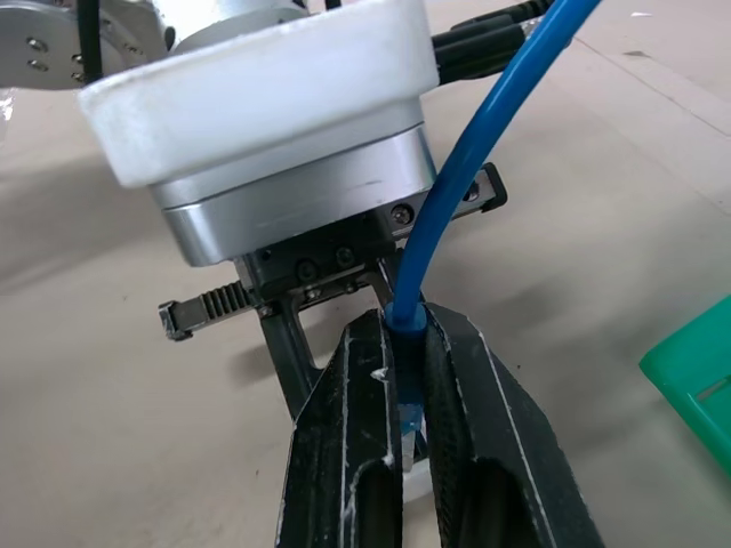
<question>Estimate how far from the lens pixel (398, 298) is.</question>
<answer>Approx. 0.083 meters.</answer>
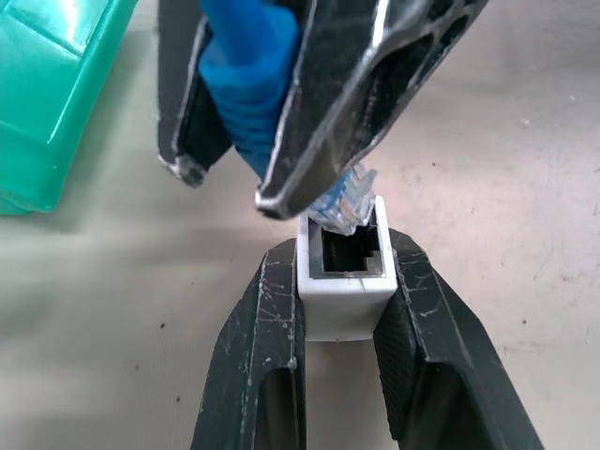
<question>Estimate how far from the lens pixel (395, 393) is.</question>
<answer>Approx. 0.066 meters.</answer>
